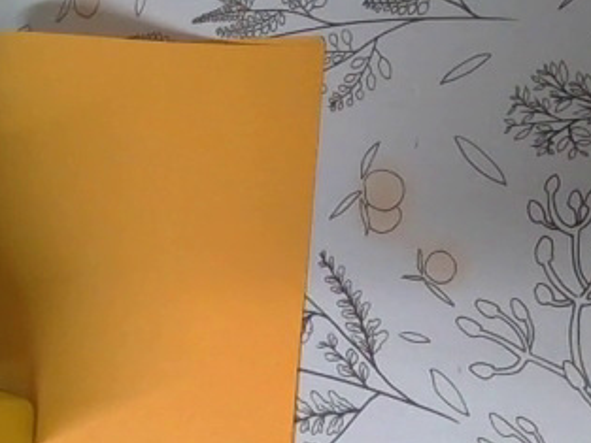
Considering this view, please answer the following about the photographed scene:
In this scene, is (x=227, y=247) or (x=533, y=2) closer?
(x=533, y=2)

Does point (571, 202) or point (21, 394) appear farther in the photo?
point (21, 394)

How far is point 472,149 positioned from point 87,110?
0.096 meters

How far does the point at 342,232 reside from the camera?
16.1 centimetres

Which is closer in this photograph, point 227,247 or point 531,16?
point 531,16

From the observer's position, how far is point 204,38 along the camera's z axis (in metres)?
0.179

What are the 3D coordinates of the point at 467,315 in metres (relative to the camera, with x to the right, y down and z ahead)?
(0.035, 0.019, 0.146)

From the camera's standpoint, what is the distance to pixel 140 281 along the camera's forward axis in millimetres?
180

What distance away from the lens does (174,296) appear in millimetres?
176

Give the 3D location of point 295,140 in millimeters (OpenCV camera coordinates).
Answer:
(0, -18, 166)

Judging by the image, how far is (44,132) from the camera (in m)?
0.192

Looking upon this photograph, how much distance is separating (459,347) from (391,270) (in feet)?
0.071

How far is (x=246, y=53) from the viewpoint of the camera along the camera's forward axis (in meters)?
0.171

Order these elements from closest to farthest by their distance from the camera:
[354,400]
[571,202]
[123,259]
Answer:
[571,202], [354,400], [123,259]

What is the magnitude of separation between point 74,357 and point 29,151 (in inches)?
2.11

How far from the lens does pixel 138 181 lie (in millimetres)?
180

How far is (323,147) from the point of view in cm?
16.3

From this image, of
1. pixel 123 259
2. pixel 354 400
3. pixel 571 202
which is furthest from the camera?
pixel 123 259

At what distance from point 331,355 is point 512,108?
0.065m

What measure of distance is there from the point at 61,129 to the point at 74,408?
0.070m

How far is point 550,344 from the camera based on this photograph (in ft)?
0.452

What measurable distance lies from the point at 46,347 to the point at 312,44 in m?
0.101

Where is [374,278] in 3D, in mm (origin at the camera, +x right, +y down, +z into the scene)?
(17, 12, 157)
